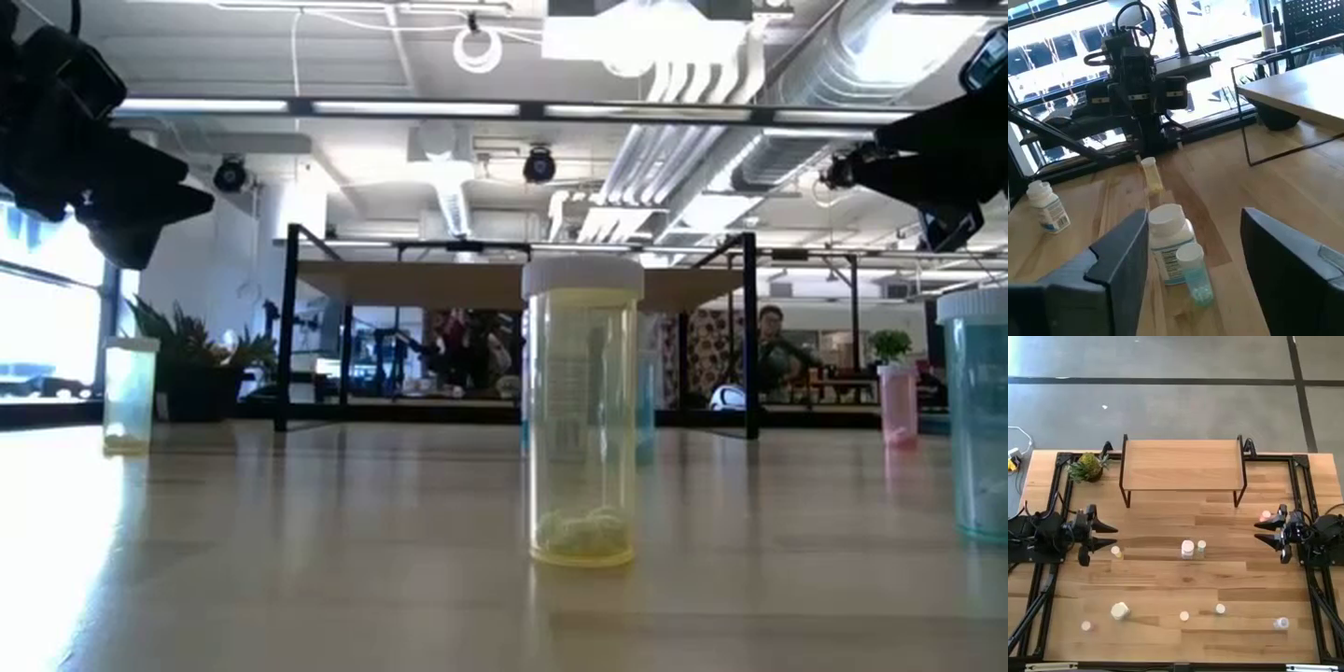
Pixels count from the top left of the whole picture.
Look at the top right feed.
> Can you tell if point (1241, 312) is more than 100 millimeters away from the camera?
Yes.
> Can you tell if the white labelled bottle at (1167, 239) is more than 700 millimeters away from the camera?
No.
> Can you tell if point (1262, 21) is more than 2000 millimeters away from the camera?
Yes.
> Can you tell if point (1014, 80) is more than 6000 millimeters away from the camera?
No.
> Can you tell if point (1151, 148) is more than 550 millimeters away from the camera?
Yes.
